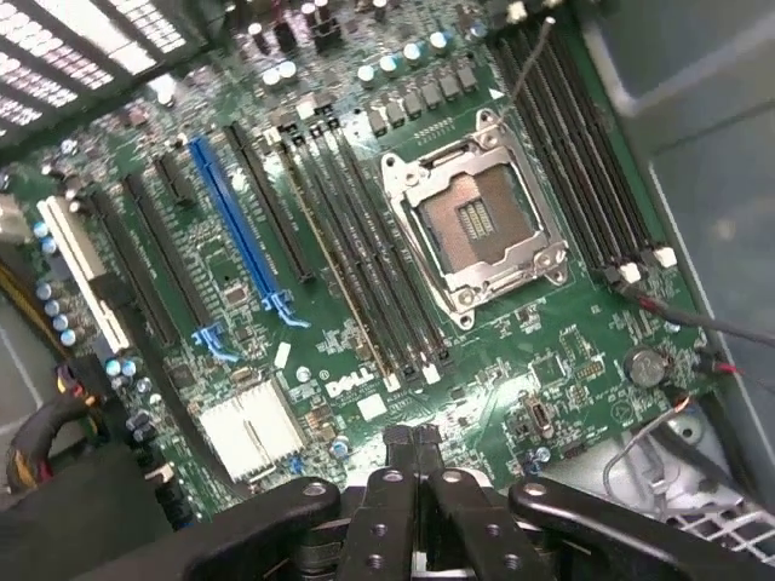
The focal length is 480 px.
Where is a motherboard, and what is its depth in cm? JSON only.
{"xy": [365, 223], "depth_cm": 25.4}
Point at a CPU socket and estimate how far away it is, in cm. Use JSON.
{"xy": [472, 212], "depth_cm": 25.6}
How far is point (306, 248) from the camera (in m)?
0.26
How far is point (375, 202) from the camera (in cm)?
25.7
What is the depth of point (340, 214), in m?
0.25
